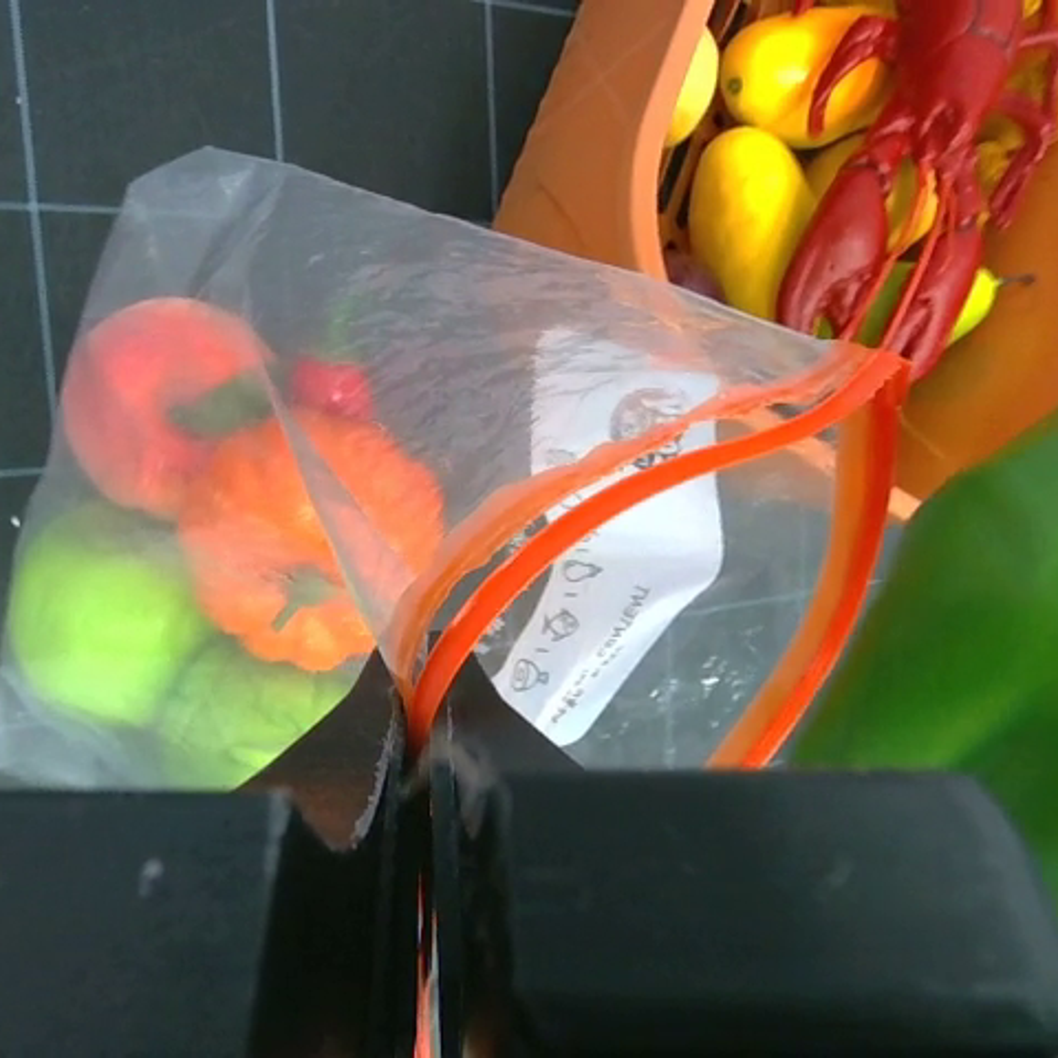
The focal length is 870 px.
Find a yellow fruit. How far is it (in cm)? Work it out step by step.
Location: (748, 208)
Edges: (718, 280), (774, 136)
Span in the image = √((774 − 718)² + (280 − 136)²) = 155 px
Physical span ≈ 7.3 cm
Distance = focal length × physical span / span in the image = 870 × 7.3 / 155 = 41.0 cm
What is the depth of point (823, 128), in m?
0.407
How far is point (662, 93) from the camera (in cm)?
27.4
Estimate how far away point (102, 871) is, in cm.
3.2
